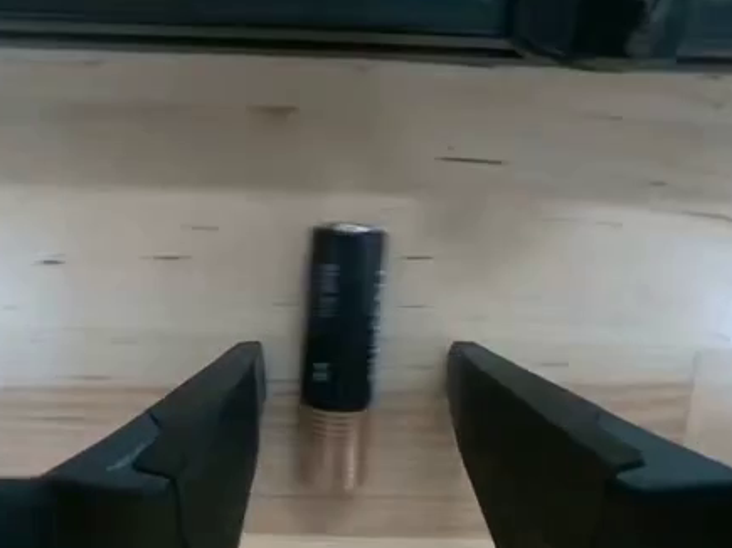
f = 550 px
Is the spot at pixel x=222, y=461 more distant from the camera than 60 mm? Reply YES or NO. YES
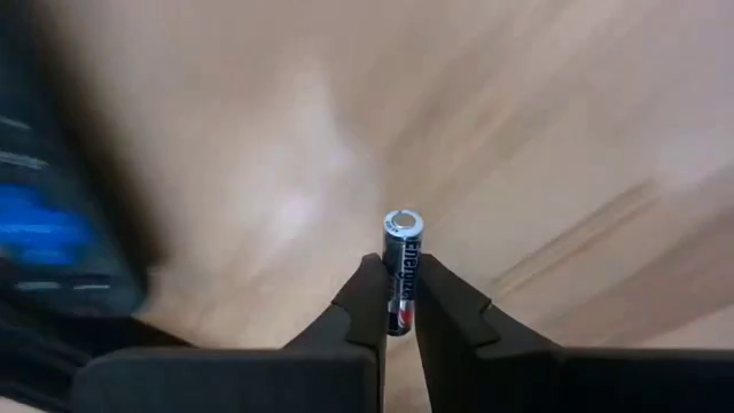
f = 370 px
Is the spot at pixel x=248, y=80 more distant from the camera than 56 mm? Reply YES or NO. YES
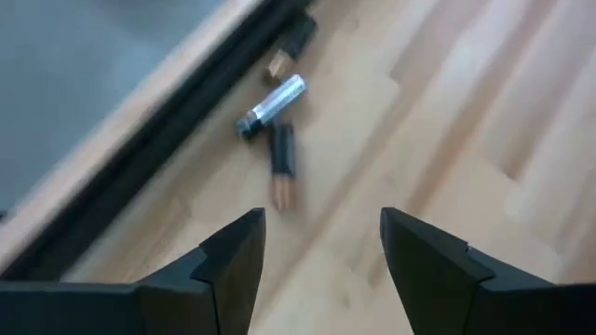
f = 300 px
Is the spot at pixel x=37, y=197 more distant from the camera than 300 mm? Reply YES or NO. NO
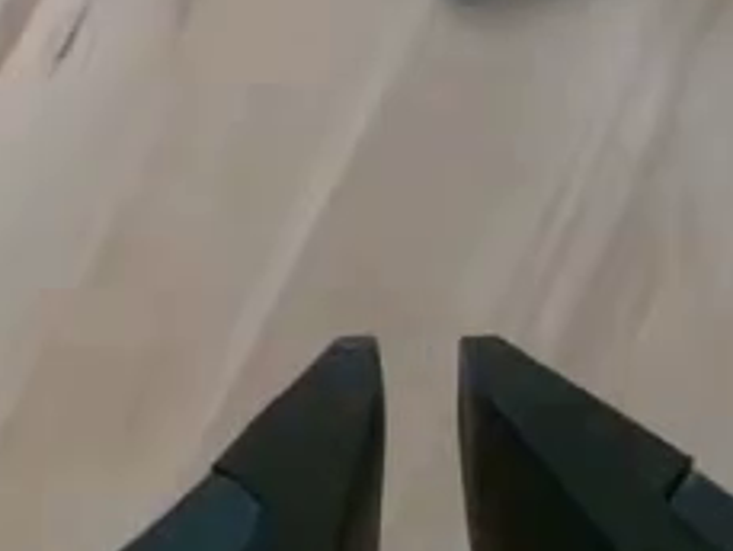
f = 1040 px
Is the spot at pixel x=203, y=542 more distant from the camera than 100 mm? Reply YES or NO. NO
